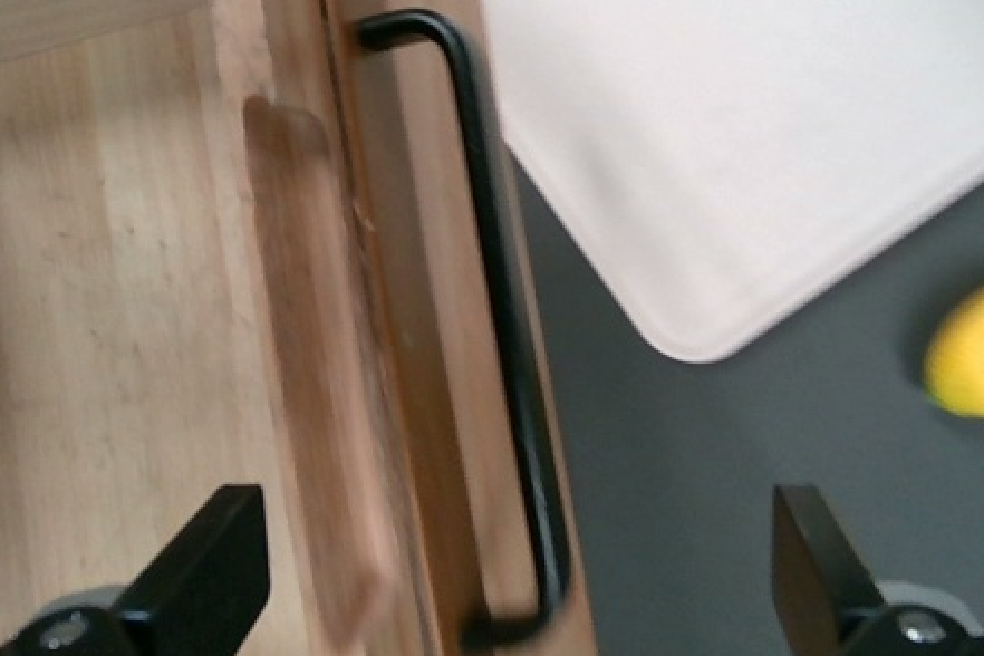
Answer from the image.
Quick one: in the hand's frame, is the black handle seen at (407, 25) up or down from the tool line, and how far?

up: 8.9 cm

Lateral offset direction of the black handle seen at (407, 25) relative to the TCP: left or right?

left

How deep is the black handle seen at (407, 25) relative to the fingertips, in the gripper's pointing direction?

~7.1 cm

